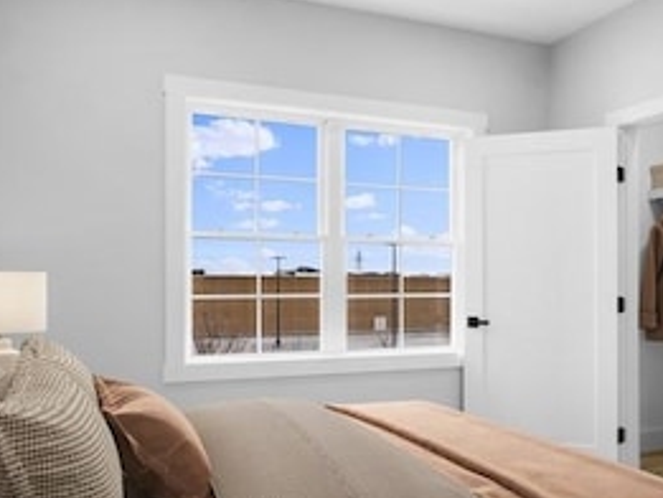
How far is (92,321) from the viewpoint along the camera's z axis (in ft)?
12.3

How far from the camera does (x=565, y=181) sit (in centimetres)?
417

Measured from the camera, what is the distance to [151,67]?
3.96 metres

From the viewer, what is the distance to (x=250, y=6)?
4.16 meters

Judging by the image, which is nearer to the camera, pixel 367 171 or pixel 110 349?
pixel 110 349

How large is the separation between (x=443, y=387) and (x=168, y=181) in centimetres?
192

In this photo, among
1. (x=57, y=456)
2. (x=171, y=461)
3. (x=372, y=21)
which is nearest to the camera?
(x=57, y=456)

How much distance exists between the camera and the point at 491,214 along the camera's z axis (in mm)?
4273

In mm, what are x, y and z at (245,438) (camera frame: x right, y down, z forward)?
(-226, 520, 2037)

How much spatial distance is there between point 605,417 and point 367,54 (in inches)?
96.4

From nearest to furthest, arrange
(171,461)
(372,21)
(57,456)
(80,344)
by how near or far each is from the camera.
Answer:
(57,456)
(171,461)
(80,344)
(372,21)

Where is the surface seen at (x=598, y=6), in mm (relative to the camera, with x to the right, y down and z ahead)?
(1494, -1334, 4129)

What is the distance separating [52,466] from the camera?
129 cm

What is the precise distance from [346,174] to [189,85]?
0.98 m

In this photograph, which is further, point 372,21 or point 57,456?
point 372,21

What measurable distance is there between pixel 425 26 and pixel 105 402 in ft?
10.7

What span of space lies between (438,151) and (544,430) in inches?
71.6

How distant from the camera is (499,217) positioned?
4.26 meters

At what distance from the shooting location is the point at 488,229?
4.27 meters

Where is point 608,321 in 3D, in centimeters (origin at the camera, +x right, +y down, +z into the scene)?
(154, 40, 394)

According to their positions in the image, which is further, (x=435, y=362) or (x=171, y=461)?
(x=435, y=362)

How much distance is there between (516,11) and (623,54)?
2.13 ft

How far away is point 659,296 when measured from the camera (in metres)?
4.66
